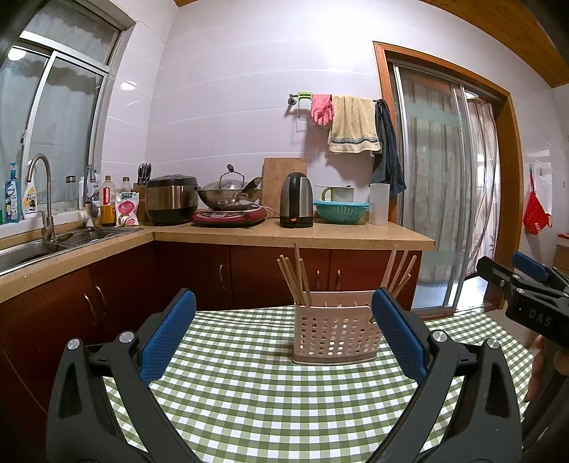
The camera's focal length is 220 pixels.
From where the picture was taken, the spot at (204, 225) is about 94.8cm away.
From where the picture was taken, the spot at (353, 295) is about 42.1cm away.
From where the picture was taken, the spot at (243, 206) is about 99.9cm away.
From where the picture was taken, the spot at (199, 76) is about 123.5cm away.
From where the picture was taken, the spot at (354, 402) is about 27.9cm away.
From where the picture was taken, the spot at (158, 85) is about 127.3cm away.
